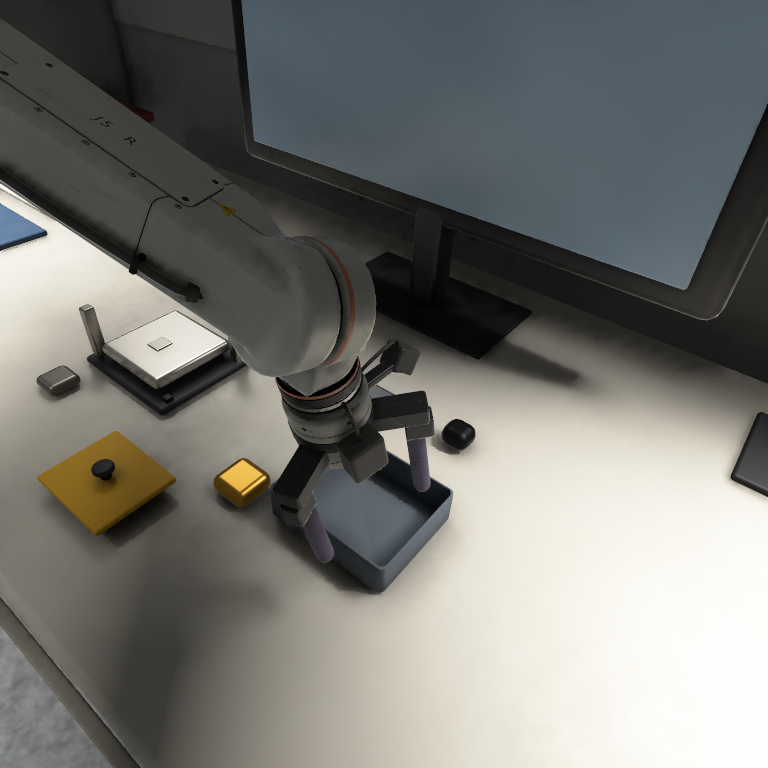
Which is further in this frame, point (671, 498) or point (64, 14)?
point (64, 14)

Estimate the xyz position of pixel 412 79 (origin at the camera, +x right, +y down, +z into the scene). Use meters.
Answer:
(0.039, -0.417, 0.800)

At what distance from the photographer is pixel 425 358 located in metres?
0.90

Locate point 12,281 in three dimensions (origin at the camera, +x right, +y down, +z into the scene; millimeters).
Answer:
(-642, -177, 1009)

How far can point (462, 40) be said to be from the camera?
731 millimetres

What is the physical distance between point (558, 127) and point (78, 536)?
723 millimetres

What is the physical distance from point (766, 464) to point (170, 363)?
790mm

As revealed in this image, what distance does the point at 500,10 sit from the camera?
0.69 m

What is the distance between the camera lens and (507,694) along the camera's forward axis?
1.708ft

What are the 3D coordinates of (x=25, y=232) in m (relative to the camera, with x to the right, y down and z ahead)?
(-0.691, -0.292, 1.125)

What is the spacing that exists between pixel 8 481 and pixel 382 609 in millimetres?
458

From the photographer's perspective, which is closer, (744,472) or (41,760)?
(744,472)

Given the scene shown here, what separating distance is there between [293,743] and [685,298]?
0.65 m

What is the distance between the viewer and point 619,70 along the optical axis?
0.64 meters

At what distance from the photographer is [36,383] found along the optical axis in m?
0.81

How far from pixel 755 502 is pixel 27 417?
919 mm

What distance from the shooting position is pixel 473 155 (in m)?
0.80

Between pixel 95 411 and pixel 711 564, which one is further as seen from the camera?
pixel 95 411

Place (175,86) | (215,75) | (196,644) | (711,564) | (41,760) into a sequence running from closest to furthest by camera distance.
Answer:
(196,644) < (711,564) < (41,760) < (215,75) < (175,86)

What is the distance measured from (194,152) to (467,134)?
1.07 metres

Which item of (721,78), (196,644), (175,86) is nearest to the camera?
(196,644)

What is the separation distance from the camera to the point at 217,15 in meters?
1.30

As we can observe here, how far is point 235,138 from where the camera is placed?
146.4 cm
